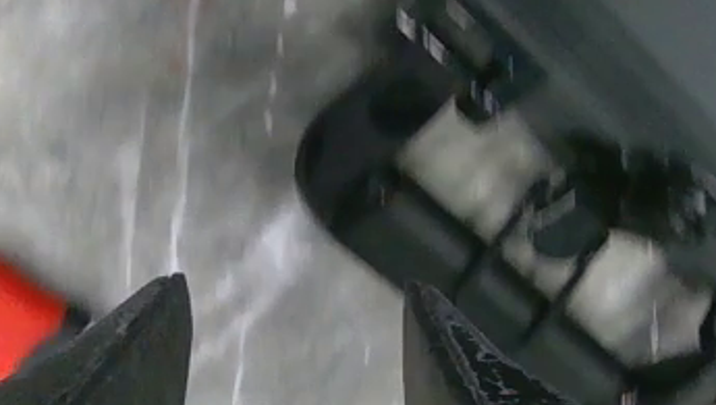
What's the depth of the spot at [631, 362] in this frame?
Answer: Approximately 25.2 cm.
Estimate how far from the lens the spot at [341, 214] is.
Answer: About 22.1 cm.
What's the depth of the spot at [125, 325] in this frame?
Answer: The camera is 11.5 cm from the spot at [125, 325].
